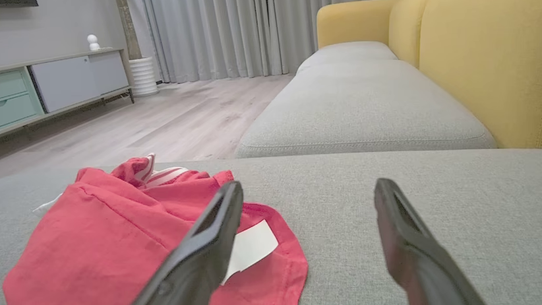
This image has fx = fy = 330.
Roughly how far is the spot at <481, 72> from the spot at <435, 108> in the actual scene? In millimetres, please. Reply in plain English.
~157 mm
Looking at this photo, what's the depth of the spot at <481, 72>? In millimetres, please. Reply in plain English.
About 737 mm.
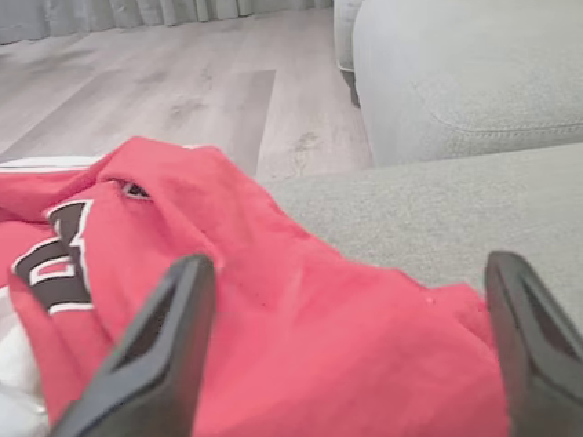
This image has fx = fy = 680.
Roughly how far is the spot at <323, 32> from the spot at <364, 80> in the actual scene? In millimetres, please. Reply in plain English.
~1793 mm
Looking at this photo, what's the depth of the spot at <171, 178>? In millimetres, please. Reply in plain English.
About 271 mm.
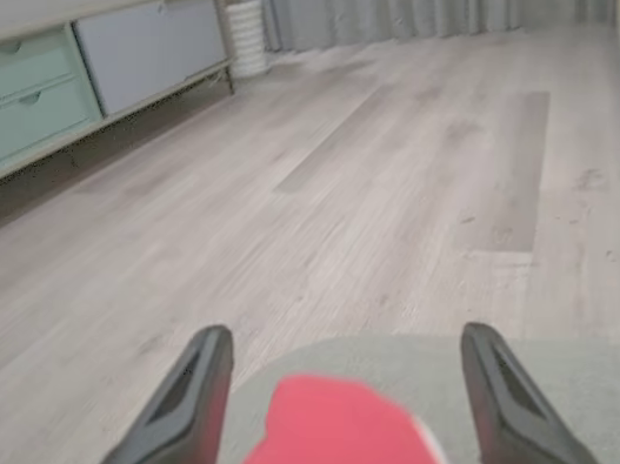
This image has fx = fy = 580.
Roughly how far is the spot at <182, 68> from the spot at <22, 343> in the actual scene? In millimetres, please. Reply in plain English.
~1625 mm
Looking at this photo, what's the depth of the spot at <22, 343>? In millimetres, please. Reply in plain English.
About 1152 mm.
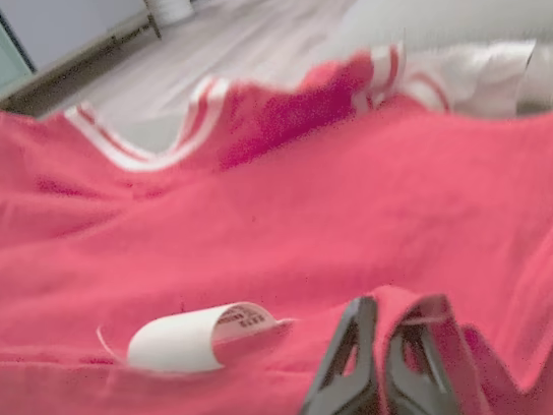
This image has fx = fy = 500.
Roughly how far is the spot at <265, 212> from the spot at <499, 281> in the actual scene? In millimetres, please. Reply in plain English.
~101 mm
Looking at this photo, what's the depth of the spot at <499, 281>? In millimetres, please. Reply in plain English.
About 149 mm.
